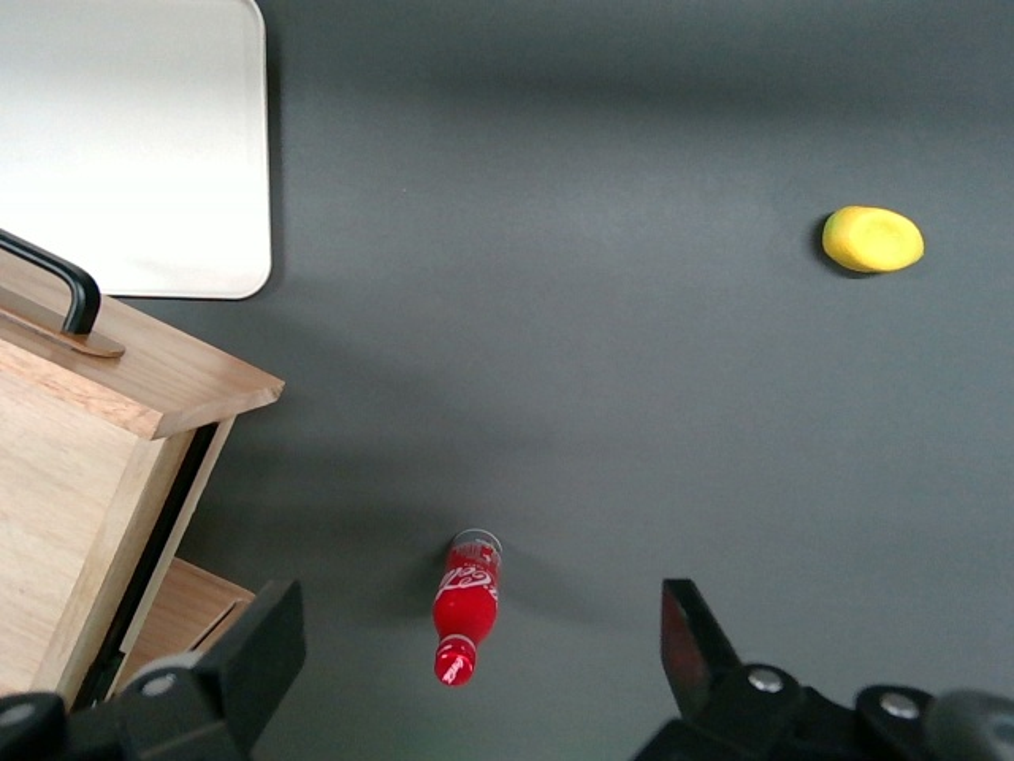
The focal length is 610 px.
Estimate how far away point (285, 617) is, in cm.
13.0
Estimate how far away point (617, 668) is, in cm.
62.4
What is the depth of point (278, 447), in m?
0.593
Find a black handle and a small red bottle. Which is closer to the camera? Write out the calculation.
Black handle: pixel (86, 300), depth ~ 30.9 cm
Small red bottle: pixel (466, 595), depth ~ 48.5 cm
Depths: 30.9 < 48.5
Closer: black handle
